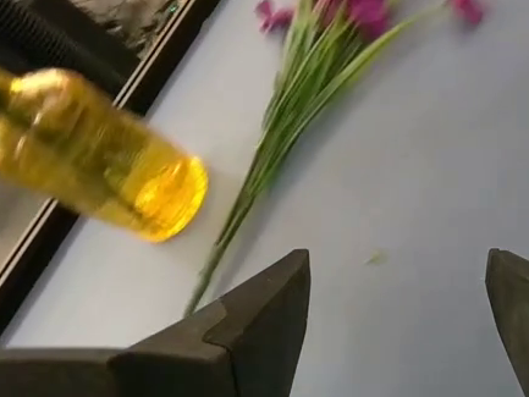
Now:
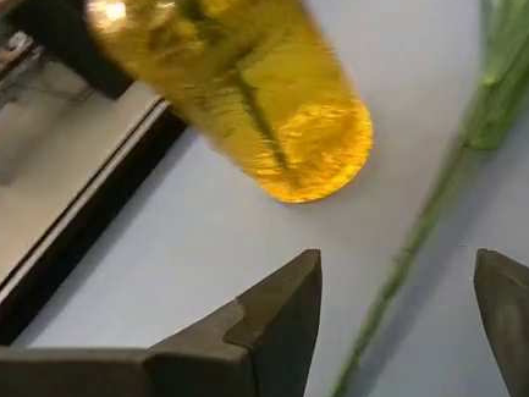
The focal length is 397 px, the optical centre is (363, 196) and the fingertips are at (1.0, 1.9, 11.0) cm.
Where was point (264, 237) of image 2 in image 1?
[144, 270]
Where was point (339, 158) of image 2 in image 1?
[181, 206]
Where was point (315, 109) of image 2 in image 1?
[158, 178]
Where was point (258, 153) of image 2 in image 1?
[122, 215]
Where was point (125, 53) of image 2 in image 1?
[5, 174]
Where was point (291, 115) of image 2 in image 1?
[142, 186]
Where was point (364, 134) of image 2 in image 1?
[197, 187]
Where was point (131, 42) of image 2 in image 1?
[7, 166]
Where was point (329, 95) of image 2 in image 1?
[164, 168]
